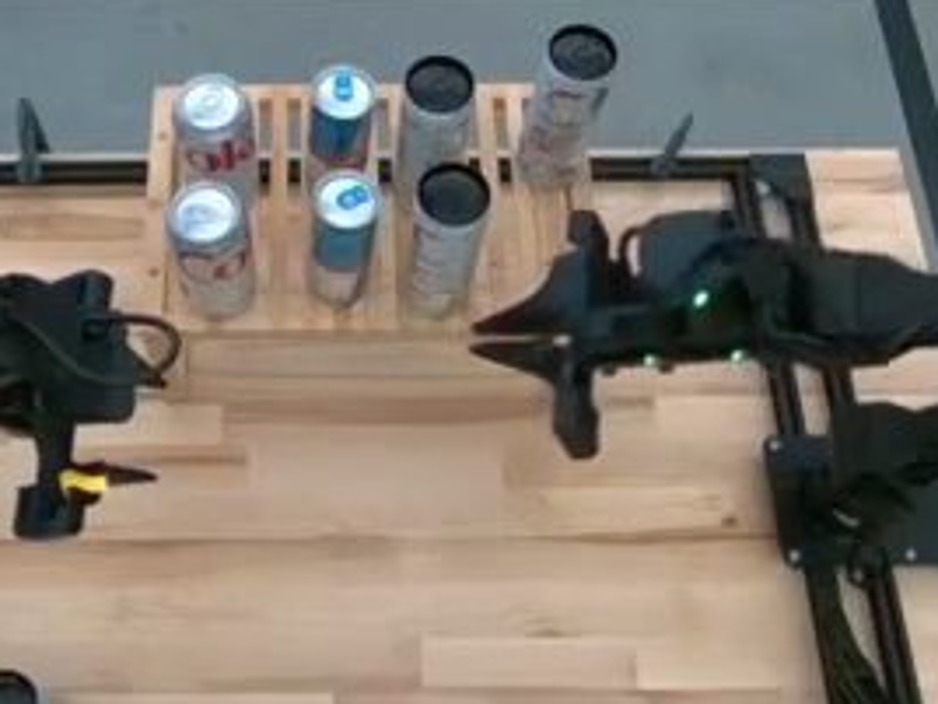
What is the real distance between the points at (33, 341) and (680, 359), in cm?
43.5
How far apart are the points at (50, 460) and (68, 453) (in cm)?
1.3
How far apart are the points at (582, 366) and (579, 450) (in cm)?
6.2
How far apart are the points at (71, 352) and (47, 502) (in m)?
0.10
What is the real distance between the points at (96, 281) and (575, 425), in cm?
33.9
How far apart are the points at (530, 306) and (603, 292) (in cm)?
9.0
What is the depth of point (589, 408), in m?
0.76
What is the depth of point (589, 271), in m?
0.74
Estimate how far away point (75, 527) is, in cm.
70.6
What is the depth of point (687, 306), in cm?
71.0
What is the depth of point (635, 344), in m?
0.77
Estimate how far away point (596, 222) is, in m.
0.82
